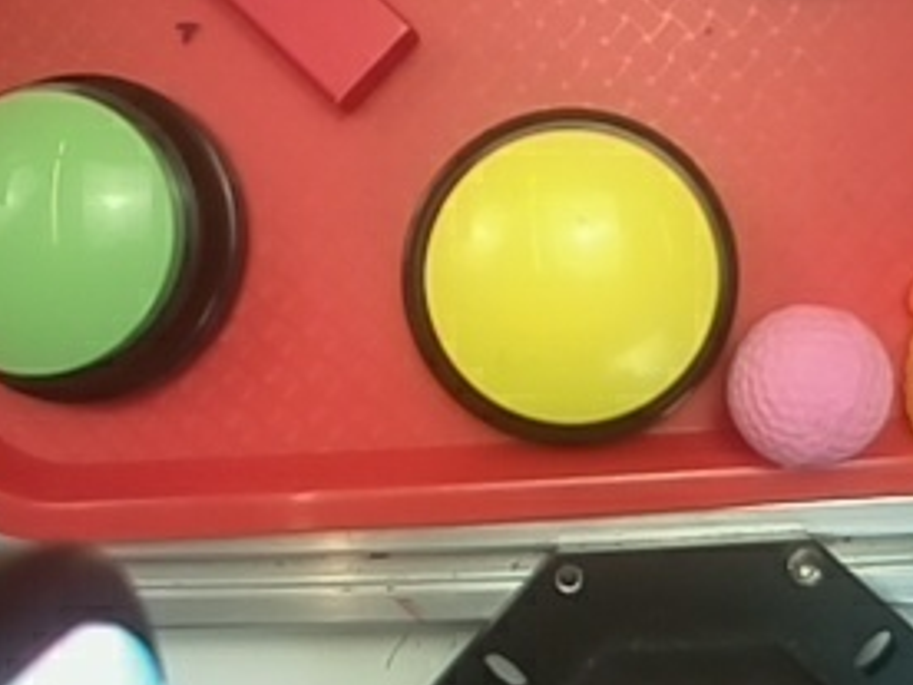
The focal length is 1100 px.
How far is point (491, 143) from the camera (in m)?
0.277
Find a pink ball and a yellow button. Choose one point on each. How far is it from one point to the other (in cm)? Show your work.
Pink ball: at (812, 382), depth ~ 27.7 cm
Yellow button: at (570, 276), depth ~ 26.7 cm
Difference across the image ~ 6.7 cm
Depth difference = 27.7 - 26.7 = 1.0 cm
Straight-line distance = sqrt(difference across the image**2 + depth difference**2) = sqrt(6.7**2 + 1.0**2) = 6.8 cm
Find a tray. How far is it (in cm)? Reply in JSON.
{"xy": [577, 468], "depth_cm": 28.8}
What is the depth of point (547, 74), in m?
0.304
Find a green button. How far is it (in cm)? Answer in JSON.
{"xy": [47, 236], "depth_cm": 26.9}
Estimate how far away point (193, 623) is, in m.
0.302
